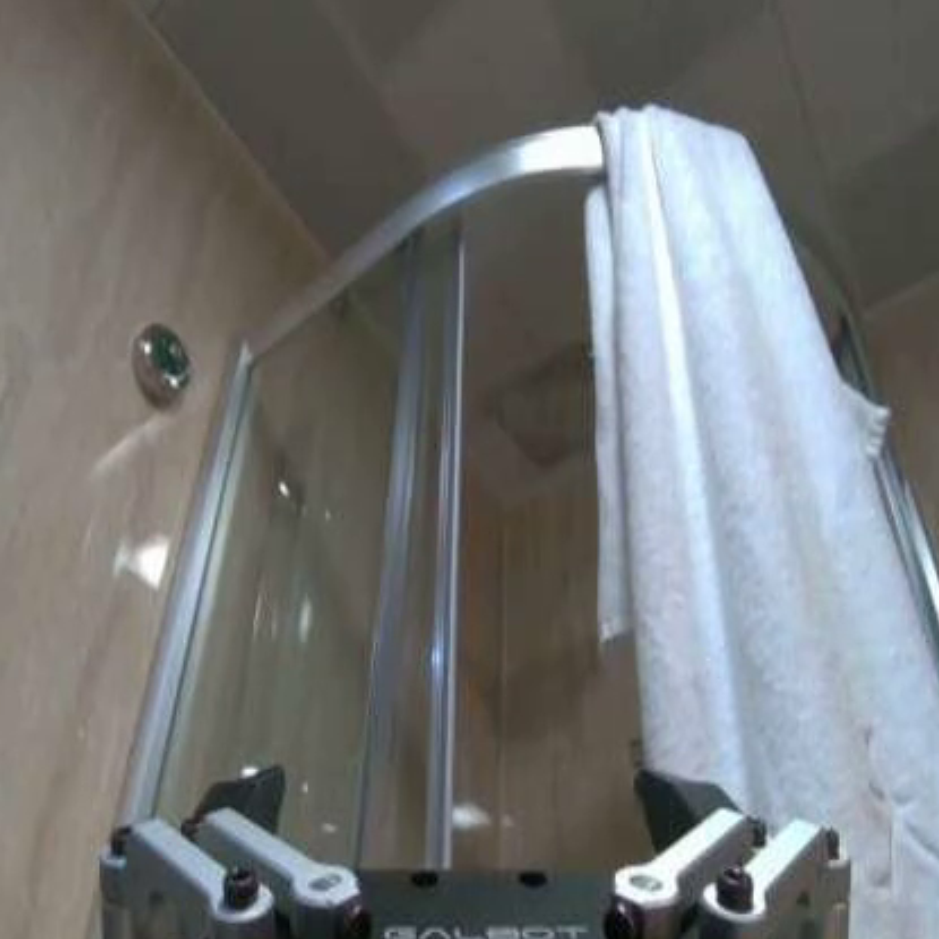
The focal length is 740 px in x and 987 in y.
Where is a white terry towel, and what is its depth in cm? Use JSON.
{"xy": [790, 686], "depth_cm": 51.4}
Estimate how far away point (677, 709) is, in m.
0.567
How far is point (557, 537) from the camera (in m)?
1.793
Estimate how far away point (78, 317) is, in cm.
101.3
